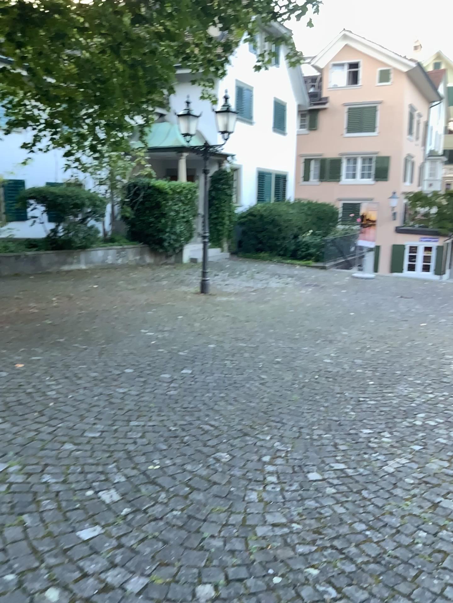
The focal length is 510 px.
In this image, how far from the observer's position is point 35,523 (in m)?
2.24

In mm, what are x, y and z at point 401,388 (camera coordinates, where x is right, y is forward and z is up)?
(1587, 4566, -849)

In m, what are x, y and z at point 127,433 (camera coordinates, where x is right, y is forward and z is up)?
(-0.63, 3.26, -0.90)

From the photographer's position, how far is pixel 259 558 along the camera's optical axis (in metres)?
2.09

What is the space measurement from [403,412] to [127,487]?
7.68ft

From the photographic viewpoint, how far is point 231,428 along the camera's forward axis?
3475mm

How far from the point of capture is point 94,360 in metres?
4.86

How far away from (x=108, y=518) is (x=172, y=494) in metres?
0.36

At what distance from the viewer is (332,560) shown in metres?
2.09

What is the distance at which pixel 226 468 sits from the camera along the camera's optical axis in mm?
2867

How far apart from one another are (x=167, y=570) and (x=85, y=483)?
79 centimetres

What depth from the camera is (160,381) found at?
14.5 ft

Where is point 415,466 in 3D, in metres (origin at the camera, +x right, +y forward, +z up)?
(1.13, 3.01, -1.02)

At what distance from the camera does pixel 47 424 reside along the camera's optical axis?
333cm

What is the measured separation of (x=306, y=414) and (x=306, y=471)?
0.98m

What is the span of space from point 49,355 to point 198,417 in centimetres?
197

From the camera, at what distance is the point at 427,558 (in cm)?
214
